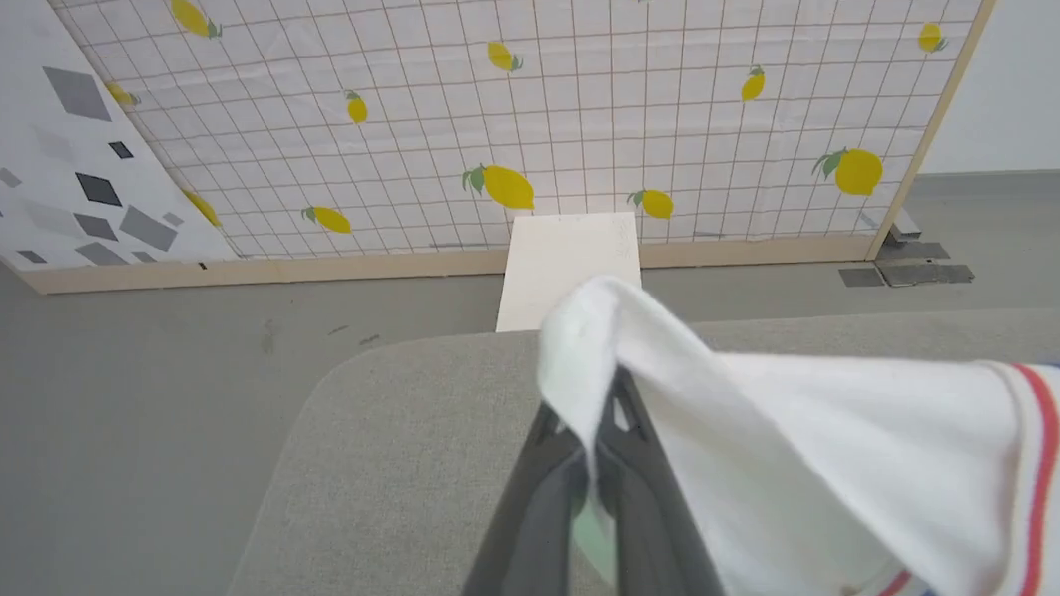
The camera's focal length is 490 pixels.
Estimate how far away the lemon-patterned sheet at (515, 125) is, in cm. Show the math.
Physical size ≈ 116.6 cm
Edge pixels: (139, 125), (925, 125)
Apparent size = 925 − 139 = 786 px
Distance = focal length × physical size / apparent size = 490 × 116.6 / 786 = 72.7 cm
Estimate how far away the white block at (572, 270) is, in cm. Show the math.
Physical size ≈ 20.3 cm
Edge pixels: (505, 274), (639, 268)
Apparent size = √((639 − 505)² + (274 − 268)²) = 134 px
Distance = focal length × physical size / apparent size = 490 × 20.3 / 134 = 74.2 cm
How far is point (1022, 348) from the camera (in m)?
0.359
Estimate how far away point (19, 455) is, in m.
0.781
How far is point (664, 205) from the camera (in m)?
0.817
